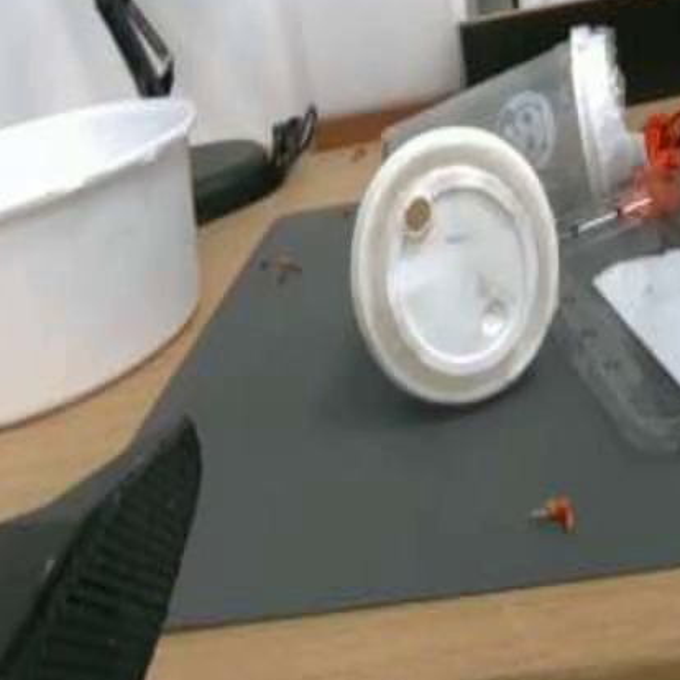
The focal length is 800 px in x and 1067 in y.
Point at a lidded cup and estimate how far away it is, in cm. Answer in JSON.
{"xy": [455, 265], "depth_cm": 33.4}
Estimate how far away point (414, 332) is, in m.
0.33
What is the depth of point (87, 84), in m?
0.84
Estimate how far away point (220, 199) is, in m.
0.67
